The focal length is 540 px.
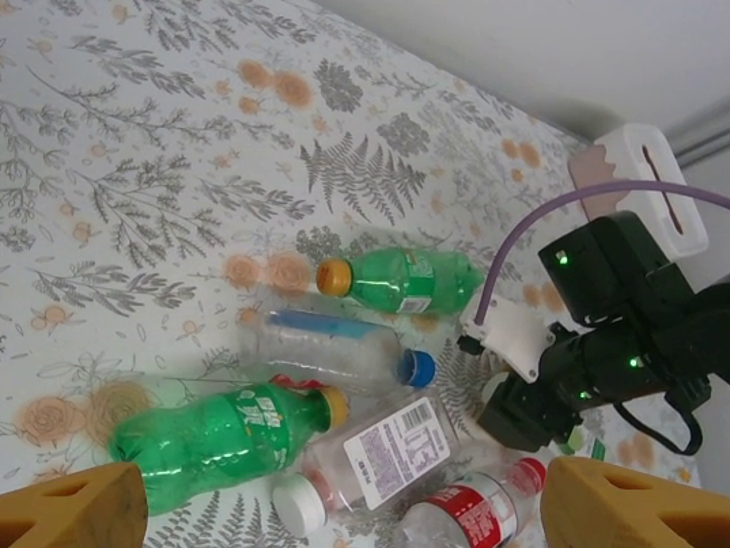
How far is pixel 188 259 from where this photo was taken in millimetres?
404

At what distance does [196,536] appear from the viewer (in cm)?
34.3

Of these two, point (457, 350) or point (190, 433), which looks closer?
point (190, 433)

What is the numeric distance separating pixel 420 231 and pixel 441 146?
127 mm

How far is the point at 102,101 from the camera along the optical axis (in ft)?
1.326

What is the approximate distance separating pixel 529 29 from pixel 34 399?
0.684m

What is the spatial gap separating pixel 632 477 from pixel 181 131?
429mm

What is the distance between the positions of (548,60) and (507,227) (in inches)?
10.53

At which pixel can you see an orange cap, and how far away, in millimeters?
(335, 278), 425 millimeters

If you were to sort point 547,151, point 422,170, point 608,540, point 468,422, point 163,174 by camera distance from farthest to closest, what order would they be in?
point 547,151, point 422,170, point 468,422, point 163,174, point 608,540

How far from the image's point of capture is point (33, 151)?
1.187 ft

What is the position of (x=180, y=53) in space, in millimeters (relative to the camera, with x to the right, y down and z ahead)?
(-161, -192, 460)

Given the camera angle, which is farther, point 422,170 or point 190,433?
point 422,170

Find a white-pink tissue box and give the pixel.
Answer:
(635, 155)

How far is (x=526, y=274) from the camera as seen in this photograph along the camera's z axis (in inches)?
25.39

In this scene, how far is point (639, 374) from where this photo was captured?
1.204ft

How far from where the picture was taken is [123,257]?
0.374m

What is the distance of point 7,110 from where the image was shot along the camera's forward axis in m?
0.360

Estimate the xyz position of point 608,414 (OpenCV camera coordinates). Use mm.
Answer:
(290, 167, 649)
